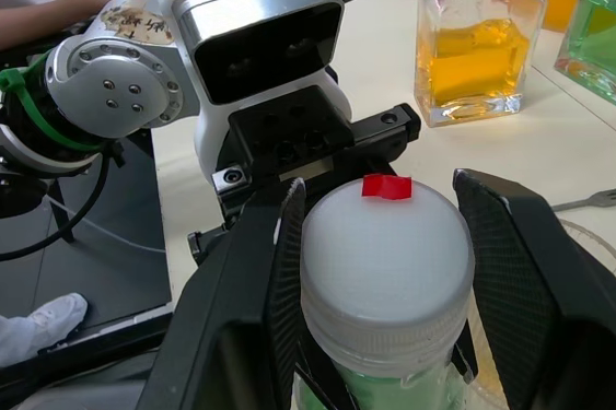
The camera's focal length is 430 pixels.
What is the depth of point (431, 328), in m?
0.080
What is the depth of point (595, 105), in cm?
41.2
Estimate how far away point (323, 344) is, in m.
0.098
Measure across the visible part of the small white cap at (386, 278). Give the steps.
Physical size: about 4.0 cm
Opposite edges: (385, 376), (388, 200)
Size in pixels = sqrt((388 - 385)^2 + (376 - 200)^2) = 176 px
